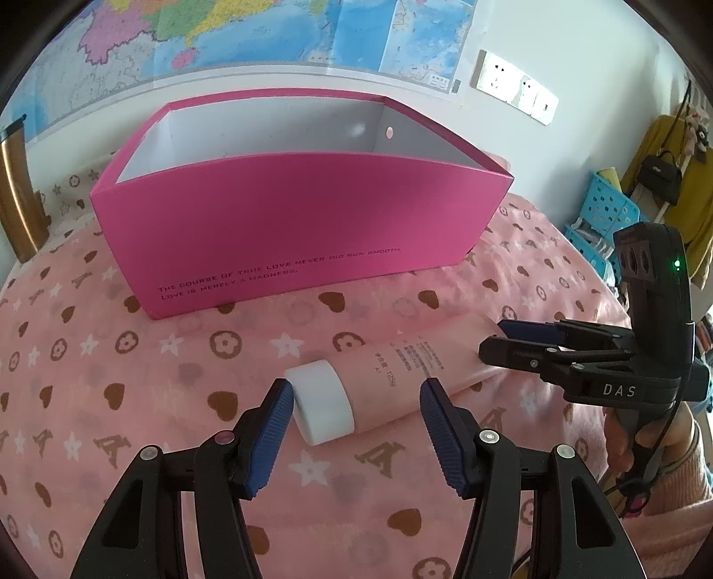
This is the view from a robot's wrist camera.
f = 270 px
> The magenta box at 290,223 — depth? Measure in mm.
148 millimeters
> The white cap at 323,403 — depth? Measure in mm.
119 millimeters
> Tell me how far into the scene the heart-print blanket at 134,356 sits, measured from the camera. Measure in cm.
13.5 centimeters
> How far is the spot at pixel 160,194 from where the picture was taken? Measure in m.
0.097 meters
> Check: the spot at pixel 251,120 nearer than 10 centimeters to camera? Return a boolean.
False
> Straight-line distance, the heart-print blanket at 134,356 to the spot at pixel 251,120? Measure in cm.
29.5 centimeters
